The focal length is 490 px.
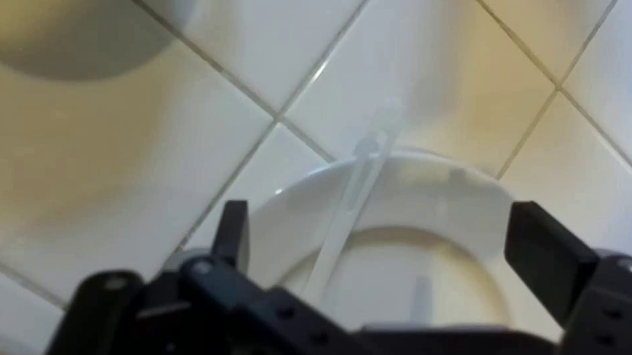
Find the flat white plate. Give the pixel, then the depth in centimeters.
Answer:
(448, 189), 23.3 centimeters

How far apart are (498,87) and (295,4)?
11.7 centimetres

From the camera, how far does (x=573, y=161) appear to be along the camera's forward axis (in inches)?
11.03

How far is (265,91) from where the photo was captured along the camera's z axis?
0.211 metres

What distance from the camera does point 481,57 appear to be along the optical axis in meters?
0.253

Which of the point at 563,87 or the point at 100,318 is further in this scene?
the point at 563,87

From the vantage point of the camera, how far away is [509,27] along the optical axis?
0.258 m

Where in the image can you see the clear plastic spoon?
(337, 232)

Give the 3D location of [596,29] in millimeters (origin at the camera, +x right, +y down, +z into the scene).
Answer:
(158, -84, 280)

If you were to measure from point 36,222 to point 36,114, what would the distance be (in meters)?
0.041

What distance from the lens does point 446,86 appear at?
0.807 feet

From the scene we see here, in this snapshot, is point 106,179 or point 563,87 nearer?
point 106,179

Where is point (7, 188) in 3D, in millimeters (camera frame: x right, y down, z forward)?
(-116, 4, 177)

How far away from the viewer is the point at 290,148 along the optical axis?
0.713 ft

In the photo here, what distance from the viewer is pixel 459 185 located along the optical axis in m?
0.234

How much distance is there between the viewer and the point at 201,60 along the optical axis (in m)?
0.200

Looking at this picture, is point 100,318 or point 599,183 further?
point 599,183

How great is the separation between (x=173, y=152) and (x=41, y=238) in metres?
0.060

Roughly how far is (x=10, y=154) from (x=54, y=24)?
52 millimetres
